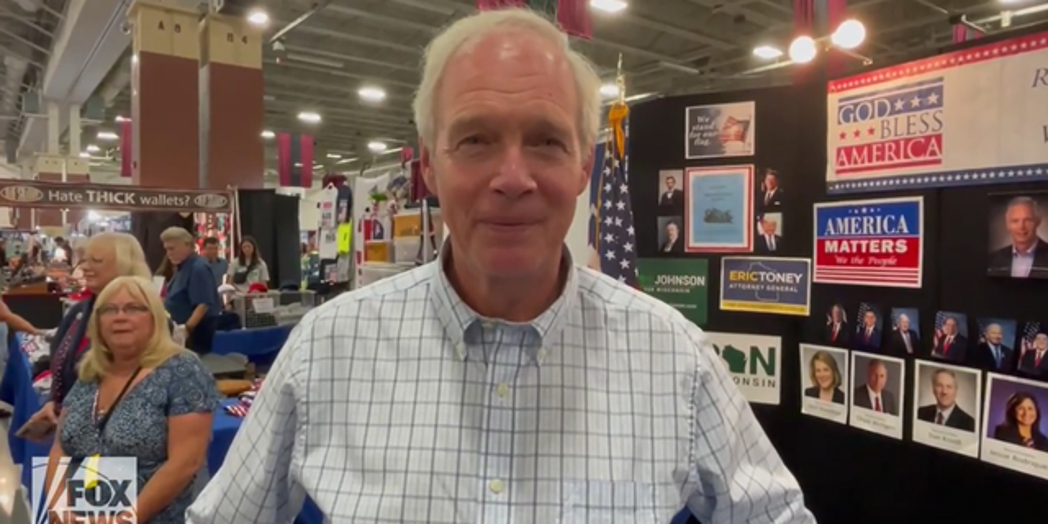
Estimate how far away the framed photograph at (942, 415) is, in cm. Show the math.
Opposite edges: (947, 364), (947, 450)
Real size: about 27.3 cm
Size in the image = 450 - 364 = 86 px
Focal length: about 700 px
Distance from the camera = focal length * real size / size in the image = 700 * 27.3 / 86 = 222.2 cm
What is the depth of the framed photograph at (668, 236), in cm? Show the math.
Opposite edges: (670, 215), (670, 253)
Real size: about 16.2 cm
Size in the image = 253 - 215 = 38 px
Distance from the camera = focal length * real size / size in the image = 700 * 16.2 / 38 = 298.4 cm
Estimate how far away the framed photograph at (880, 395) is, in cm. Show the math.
Opposite edges: (879, 354), (877, 433)
Real size: about 27.4 cm
Size in the image = sqrt((879 - 877)^2 + (433 - 354)^2) = 79 px
Distance from the camera = focal length * real size / size in the image = 700 * 27.4 / 79 = 242.8 cm
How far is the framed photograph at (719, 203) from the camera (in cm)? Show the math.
Opposite edges: (719, 165), (719, 253)
Real size: about 35.9 cm
Size in the image = 253 - 165 = 88 px
Distance from the camera = focal length * real size / size in the image = 700 * 35.9 / 88 = 285.6 cm
